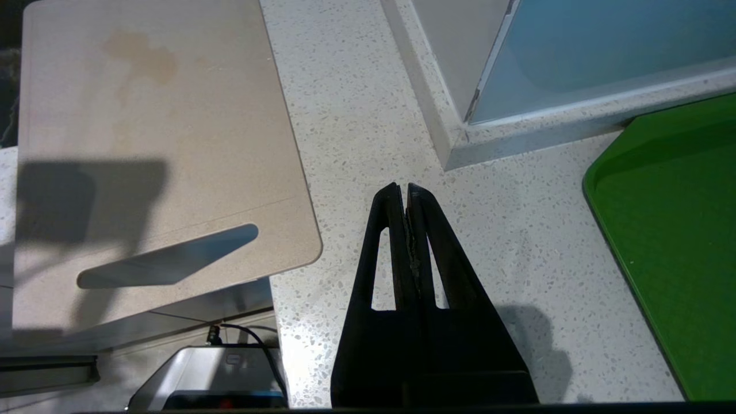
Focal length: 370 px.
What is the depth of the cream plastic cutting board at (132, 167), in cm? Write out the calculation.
True span ≈ 26.8 cm
Opposite edges: (19, 167), (301, 167)
Span in the image = 301 - 19 = 282 px
Distance from the camera = focal length * true span / span in the image = 370 * 26.8 / 282 = 35.2 cm
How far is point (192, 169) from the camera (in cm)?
34.3
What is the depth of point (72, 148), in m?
0.352
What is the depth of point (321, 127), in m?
0.358
